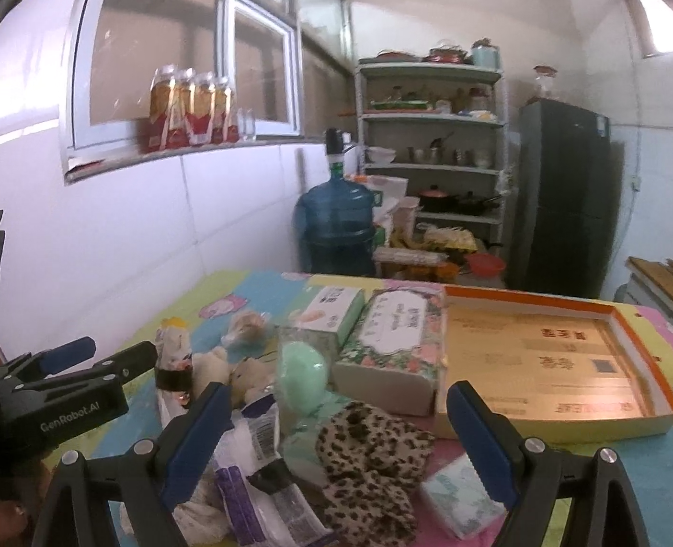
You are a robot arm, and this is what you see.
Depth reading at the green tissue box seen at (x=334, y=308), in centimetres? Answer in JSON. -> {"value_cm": 28.3}
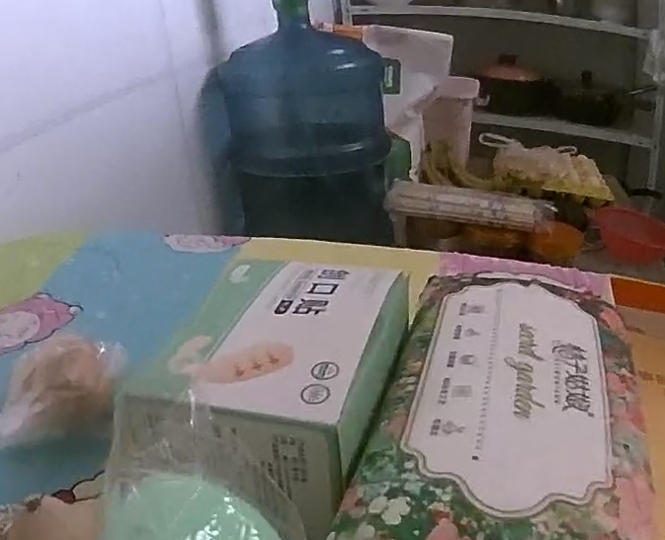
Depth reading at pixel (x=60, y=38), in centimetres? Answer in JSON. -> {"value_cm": 57.5}
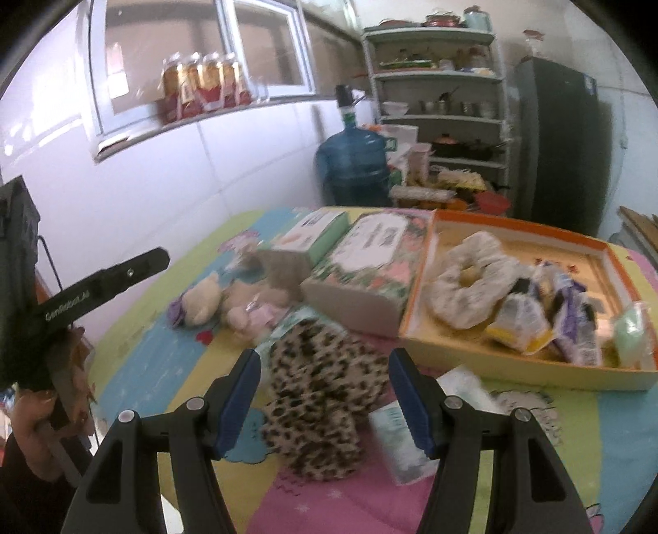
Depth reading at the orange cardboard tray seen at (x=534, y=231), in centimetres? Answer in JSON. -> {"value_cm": 25.1}
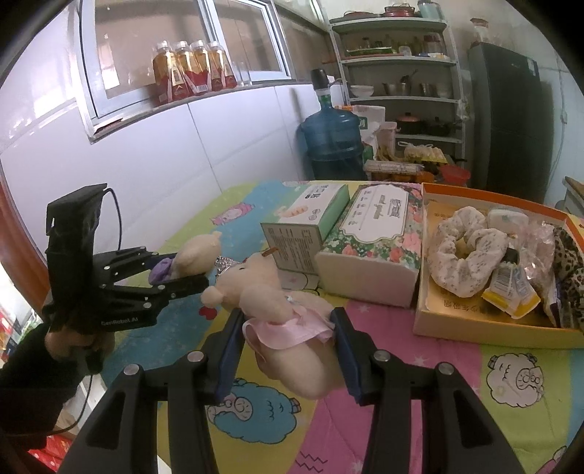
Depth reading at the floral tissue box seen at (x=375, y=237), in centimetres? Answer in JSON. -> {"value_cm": 16.9}
